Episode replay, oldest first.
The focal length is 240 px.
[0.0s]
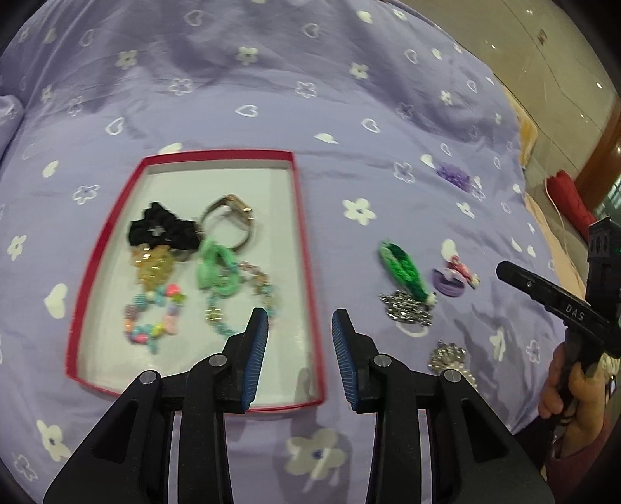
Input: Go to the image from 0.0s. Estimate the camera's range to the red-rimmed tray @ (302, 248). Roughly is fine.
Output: 22 cm
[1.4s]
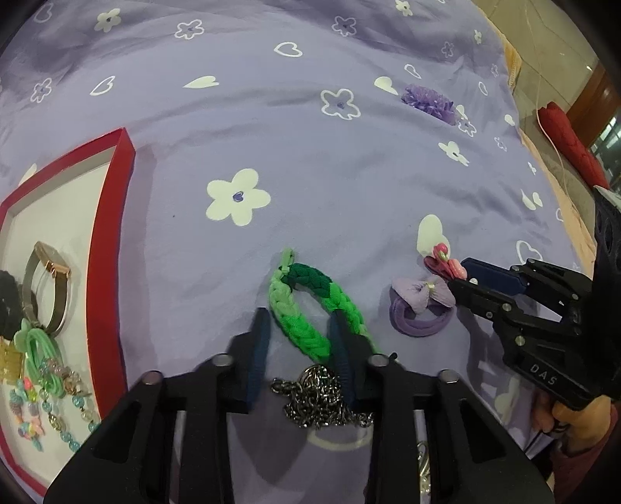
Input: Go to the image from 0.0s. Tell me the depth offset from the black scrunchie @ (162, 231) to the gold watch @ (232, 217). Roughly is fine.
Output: 4 cm
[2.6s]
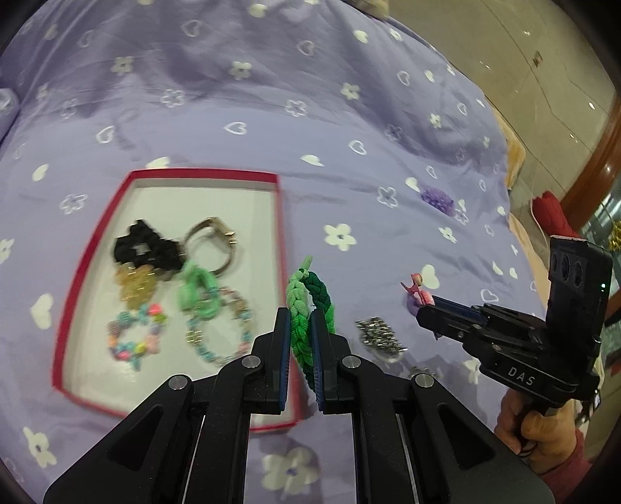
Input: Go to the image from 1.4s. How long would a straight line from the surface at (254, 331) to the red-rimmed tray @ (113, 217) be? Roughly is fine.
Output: 12 cm
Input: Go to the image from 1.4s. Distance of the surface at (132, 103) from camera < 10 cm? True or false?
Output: false
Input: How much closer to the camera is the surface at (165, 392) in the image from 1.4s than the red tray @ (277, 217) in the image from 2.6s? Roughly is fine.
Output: 21 cm
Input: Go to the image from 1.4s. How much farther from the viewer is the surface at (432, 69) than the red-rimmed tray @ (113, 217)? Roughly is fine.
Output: 20 cm
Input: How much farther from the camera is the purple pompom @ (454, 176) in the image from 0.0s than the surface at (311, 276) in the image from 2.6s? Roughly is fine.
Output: 24 cm
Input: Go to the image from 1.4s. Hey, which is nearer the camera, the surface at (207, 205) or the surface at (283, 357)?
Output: the surface at (283, 357)
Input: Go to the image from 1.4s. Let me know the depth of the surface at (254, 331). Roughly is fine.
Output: 10 cm
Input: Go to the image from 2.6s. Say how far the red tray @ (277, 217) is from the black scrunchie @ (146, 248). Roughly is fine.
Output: 15 cm
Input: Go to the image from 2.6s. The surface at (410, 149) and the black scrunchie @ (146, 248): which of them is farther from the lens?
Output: the surface at (410, 149)
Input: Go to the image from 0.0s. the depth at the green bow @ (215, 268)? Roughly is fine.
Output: 20 cm
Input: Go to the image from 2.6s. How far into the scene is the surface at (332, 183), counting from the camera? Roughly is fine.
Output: 36 cm
